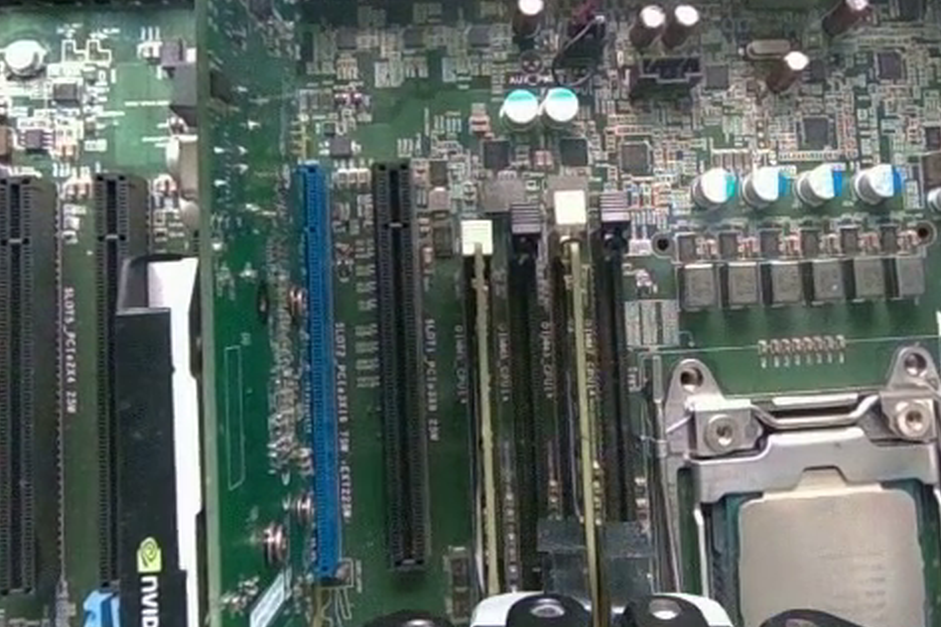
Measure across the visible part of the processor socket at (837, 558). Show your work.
Real size ≈ 4.3 cm
Edges: (739, 558), (922, 558)
Size in the image = 922 − 739 = 183 px
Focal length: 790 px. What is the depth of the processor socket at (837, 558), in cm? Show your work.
Distance from the camera = focal length × real size / size in the image = 790 × 4.3 / 183 = 18.6 cm
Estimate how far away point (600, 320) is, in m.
0.18
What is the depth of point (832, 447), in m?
0.18
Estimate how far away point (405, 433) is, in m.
0.18
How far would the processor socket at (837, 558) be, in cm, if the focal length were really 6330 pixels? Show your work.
Distance from the camera = focal length × real size / size in the image = 6330 × 4.3 / 183 = 148.7 cm
